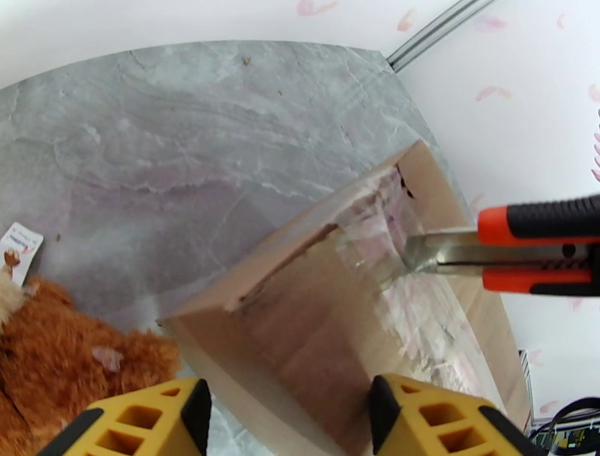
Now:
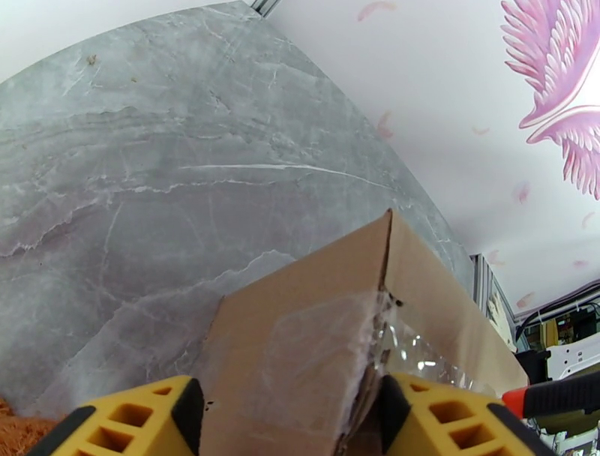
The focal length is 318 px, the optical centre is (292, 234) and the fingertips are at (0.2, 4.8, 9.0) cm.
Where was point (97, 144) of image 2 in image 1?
[238, 134]
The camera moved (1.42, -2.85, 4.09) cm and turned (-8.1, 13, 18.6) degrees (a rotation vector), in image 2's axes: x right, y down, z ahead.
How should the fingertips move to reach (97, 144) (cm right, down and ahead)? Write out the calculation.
Same point in image 1: (238, 134)
Lens distortion: too large to triangulate
Depth ≈ 21.5 cm
Right of the camera ≈ -16.2 cm
Down from the camera ≈ -7.5 cm
Offset = (right, down, depth) − fingertips = (-16.2, -7.5, 21.5) − (0.2, 4.8, 9.0) = (-16.4, -12.3, 12.5) cm
Is that point where the fingertips would close? no
